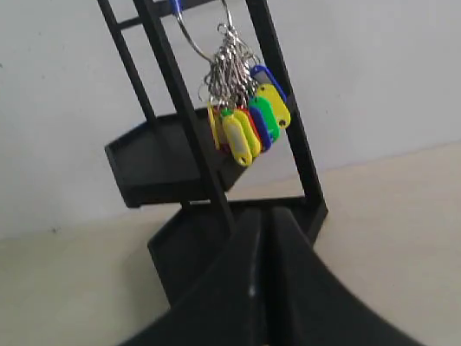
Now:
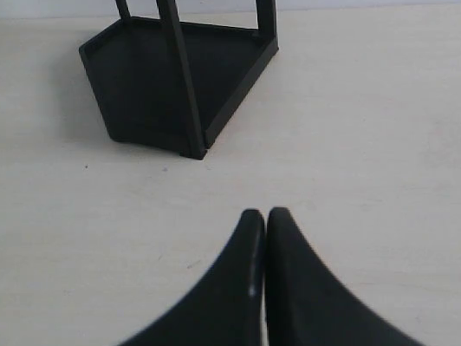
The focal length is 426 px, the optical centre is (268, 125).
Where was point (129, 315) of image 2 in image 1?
out of view
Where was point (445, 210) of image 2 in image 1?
out of view
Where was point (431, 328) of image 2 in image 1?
out of view
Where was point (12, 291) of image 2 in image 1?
out of view
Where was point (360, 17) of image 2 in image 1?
[399, 166]
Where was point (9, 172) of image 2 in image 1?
out of view
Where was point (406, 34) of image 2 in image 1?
[448, 175]
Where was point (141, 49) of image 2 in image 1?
[202, 235]
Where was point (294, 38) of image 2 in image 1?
[340, 197]
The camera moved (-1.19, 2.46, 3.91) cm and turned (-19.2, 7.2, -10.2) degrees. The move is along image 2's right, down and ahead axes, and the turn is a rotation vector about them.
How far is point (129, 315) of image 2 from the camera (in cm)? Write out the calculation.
Same point in image 1: out of view, so can't triangulate
Depth ≈ 28.2 cm
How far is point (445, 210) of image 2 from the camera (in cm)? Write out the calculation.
Same point in image 1: out of view, so can't triangulate
Depth ≈ 33.2 cm
